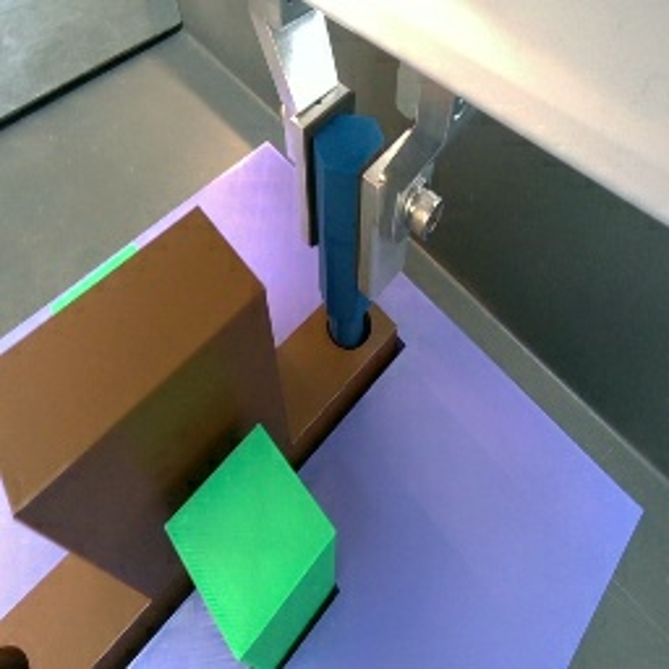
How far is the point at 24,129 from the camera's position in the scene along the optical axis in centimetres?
34.3

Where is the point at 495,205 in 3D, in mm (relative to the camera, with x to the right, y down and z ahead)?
(97, -56, 234)

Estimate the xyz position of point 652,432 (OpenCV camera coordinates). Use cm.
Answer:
(16.8, 3.8, 20.9)

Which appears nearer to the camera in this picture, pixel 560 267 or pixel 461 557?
pixel 461 557

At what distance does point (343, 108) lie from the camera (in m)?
0.131

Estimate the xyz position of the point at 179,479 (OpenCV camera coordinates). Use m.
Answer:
(-0.039, 0.029, 0.107)

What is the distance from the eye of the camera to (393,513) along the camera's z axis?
152 millimetres

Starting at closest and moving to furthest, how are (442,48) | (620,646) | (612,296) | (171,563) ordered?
(442,48), (171,563), (620,646), (612,296)

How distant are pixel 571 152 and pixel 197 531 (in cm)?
9.6

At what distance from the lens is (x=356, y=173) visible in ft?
0.379

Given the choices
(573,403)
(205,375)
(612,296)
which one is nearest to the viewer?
(205,375)

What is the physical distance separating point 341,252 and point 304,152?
26mm

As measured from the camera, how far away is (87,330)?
0.091 meters

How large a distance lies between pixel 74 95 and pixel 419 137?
1.237ft

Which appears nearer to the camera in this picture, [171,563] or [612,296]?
[171,563]

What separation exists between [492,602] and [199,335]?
0.391ft

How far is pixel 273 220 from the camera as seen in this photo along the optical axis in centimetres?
21.8

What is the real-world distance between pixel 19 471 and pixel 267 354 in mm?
56

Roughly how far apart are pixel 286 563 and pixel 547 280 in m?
0.196

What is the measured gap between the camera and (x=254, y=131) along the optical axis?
0.337 metres

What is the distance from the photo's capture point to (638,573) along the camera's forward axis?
19.2 cm

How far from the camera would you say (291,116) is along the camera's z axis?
12.6 centimetres
